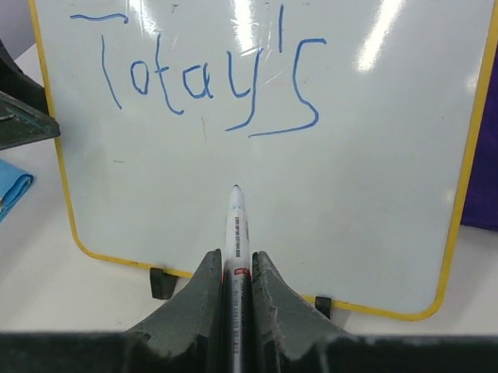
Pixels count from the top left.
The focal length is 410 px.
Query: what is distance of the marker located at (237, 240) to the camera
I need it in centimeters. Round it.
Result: 16 cm.
